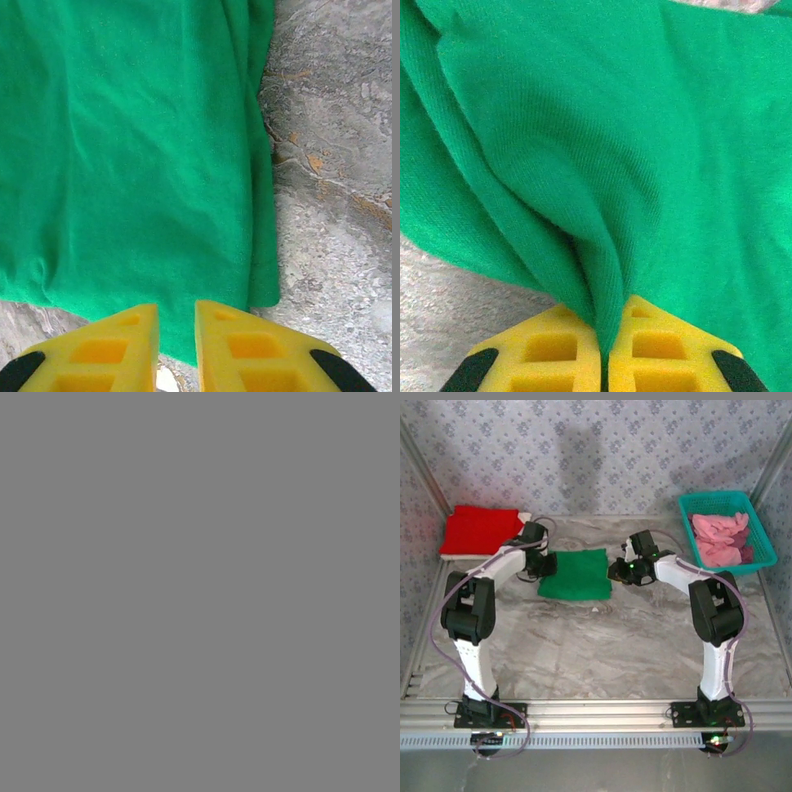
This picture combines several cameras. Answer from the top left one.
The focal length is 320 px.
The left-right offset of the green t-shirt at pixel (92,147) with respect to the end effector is four centimetres left.
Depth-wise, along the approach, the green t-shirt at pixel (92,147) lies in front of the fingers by nine centimetres.
